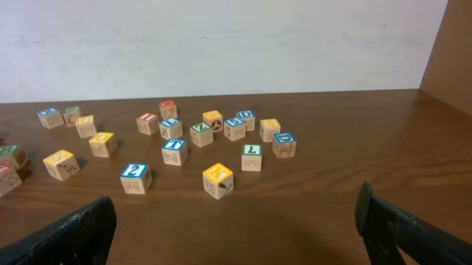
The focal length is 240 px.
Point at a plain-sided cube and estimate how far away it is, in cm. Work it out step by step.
Location: (136, 177)
Endpoints: (120, 178), (151, 178)
Size in the image = 151 − 120 = 31 px
Actual size ≈ 4.0 cm
Depth = focal length × actual size / size in the image = 240 × 4.0 / 31 = 31.0 cm
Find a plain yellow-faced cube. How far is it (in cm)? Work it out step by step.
Location: (269, 128)
Endpoints: (270, 119), (270, 141)
Size in the image = 141 − 119 = 22 px
Actual size ≈ 3.9 cm
Depth = focal length × actual size / size in the image = 240 × 3.9 / 22 = 42.5 cm
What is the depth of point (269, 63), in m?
0.590
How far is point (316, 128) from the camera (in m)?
0.475
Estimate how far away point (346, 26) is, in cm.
55.8
